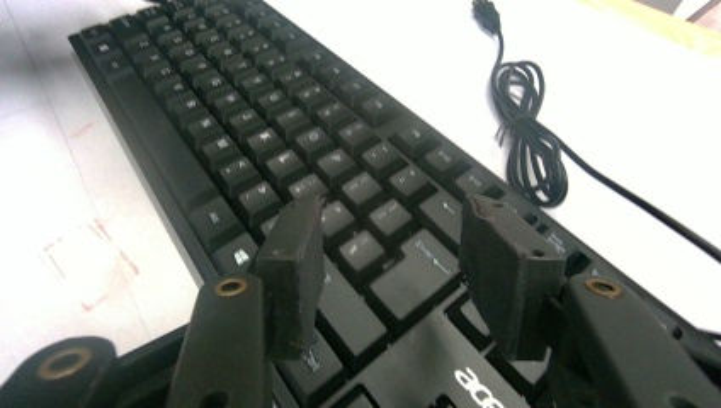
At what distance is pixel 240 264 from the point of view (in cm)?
14.0

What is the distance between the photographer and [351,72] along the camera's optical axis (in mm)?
214

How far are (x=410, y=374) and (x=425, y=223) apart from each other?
0.06 metres

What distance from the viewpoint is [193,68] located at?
0.707ft

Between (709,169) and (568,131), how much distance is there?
0.248 ft

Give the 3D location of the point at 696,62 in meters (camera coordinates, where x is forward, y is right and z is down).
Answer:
(0.271, 0.248, -0.104)

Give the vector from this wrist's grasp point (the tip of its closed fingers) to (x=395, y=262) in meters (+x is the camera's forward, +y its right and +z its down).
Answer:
(0.030, 0.005, 0.016)

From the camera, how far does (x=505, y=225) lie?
83 millimetres

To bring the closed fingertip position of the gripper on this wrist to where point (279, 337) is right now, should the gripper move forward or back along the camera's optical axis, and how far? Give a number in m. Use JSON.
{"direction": "back", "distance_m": 0.036}

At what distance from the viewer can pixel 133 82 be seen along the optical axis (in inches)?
8.31

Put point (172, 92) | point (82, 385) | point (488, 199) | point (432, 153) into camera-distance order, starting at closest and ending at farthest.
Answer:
1. point (82, 385)
2. point (488, 199)
3. point (432, 153)
4. point (172, 92)

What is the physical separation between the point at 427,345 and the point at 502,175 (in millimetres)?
109

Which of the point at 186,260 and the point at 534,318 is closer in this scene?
the point at 534,318

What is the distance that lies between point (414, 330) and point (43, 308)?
14.8cm

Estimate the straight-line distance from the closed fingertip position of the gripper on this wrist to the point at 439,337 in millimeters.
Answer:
46

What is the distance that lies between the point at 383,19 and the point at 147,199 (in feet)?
0.72

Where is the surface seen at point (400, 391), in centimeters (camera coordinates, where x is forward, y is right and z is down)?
(11.7, 1.3, 6.0)

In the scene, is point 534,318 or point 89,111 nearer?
point 534,318

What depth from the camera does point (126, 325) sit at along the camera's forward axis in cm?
14.5

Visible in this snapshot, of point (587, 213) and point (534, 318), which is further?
point (587, 213)

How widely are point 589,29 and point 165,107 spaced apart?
31.5 centimetres

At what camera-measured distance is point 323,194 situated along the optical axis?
159mm

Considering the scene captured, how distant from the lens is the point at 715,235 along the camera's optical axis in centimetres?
17.7

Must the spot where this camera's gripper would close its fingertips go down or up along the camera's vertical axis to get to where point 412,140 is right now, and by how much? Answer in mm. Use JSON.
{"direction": "up", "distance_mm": 37}

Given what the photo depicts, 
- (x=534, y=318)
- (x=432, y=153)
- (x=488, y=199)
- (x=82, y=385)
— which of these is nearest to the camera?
(x=82, y=385)

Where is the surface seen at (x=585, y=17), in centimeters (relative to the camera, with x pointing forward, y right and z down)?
(30.3, 18.7, -15.3)

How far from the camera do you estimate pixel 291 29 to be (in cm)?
24.1
